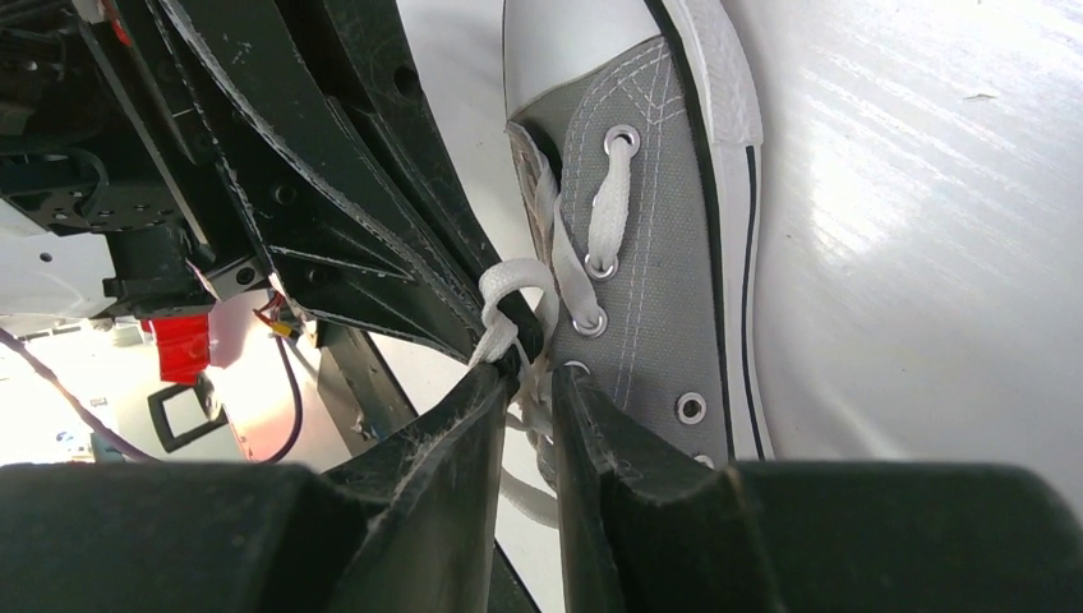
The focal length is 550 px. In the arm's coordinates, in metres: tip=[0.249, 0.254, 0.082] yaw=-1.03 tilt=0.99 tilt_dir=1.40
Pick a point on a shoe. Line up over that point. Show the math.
Shoe: at (630, 90)
Where the gripper would land: (528, 371)
Offset right in the picture ≈ 0.002 m
Offset up in the picture ≈ 0.073 m
Picture right, in the arm's axes = (cos(yaw), sin(yaw)) = (cos(-1.03), sin(-1.03)) = (0.515, -0.857)
Picture up, in the arm's axes = (-sin(yaw), cos(yaw)) = (0.857, 0.515)
Move = offset right * picture right + offset up * picture up = 0.002 * (0.515, -0.857) + 0.073 * (0.857, 0.515) = (0.064, 0.036) m
Goal = tip + move = (0.249, 0.254) + (0.064, 0.036) = (0.313, 0.290) m
Distance to move = sqrt(0.064^2 + 0.036^2) = 0.073 m
Already lined up (within 0.02 m)? 0.073 >= 0.02, so no
